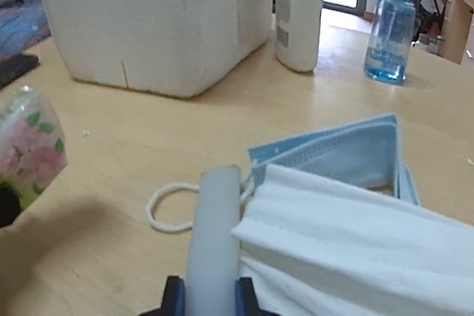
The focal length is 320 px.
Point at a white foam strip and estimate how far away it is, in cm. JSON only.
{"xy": [215, 260], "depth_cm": 12.6}
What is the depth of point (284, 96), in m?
0.243
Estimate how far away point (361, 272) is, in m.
0.090
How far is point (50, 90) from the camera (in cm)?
28.9
